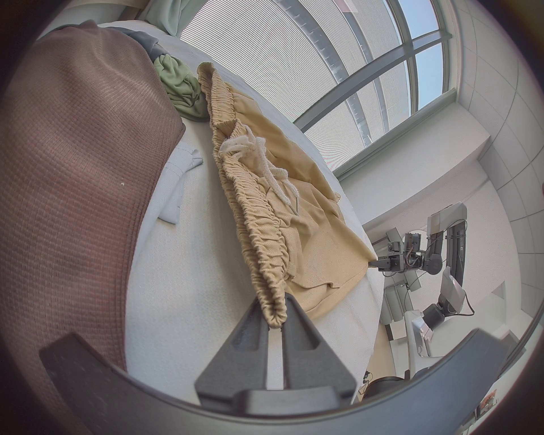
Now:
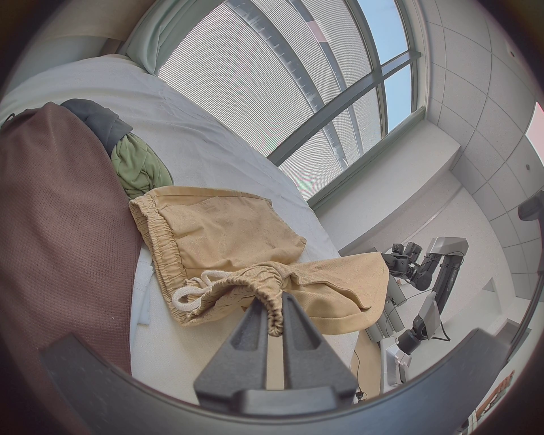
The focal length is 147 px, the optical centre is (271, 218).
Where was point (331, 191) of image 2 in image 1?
[353, 167]
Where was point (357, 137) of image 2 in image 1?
[383, 114]
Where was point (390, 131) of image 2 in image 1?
[420, 109]
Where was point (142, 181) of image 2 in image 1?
[185, 88]
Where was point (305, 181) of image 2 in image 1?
[328, 155]
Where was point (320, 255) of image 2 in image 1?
[348, 219]
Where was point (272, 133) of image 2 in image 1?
[295, 101]
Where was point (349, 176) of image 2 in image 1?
[373, 152]
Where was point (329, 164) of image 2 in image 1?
[352, 138]
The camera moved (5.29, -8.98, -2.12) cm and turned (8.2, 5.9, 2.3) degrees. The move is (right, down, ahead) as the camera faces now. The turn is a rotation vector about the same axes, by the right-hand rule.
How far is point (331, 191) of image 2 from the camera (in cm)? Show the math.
Match in image 1: (353, 167)
Lens distortion: too large to triangulate
Depth by eye: about 212.0 cm
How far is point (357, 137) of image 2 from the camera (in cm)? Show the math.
Match in image 1: (383, 114)
Lens distortion: too large to triangulate
Depth by eye: about 165.5 cm
